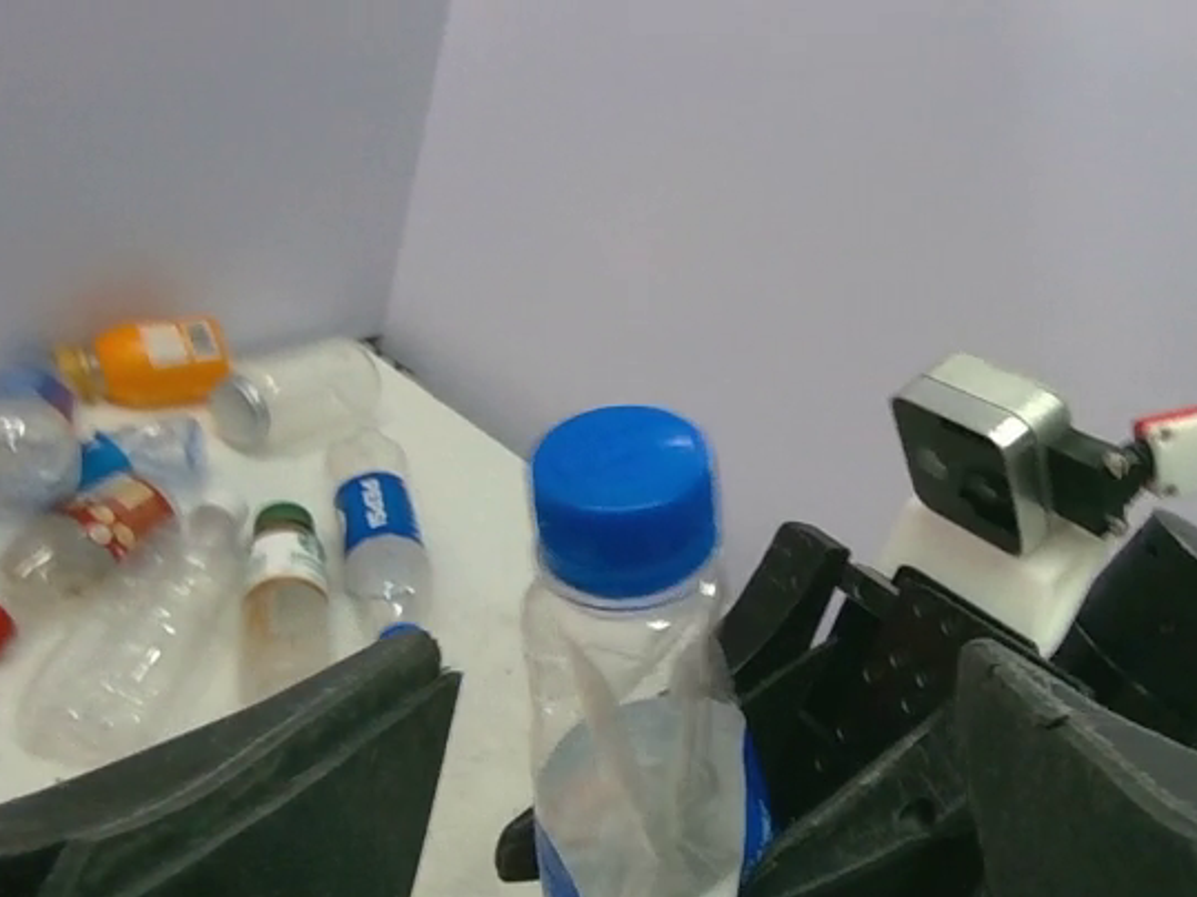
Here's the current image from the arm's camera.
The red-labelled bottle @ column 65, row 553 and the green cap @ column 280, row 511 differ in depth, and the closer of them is the red-labelled bottle.
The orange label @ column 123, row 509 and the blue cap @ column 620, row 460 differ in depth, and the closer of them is the blue cap.
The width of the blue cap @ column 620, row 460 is 3cm.
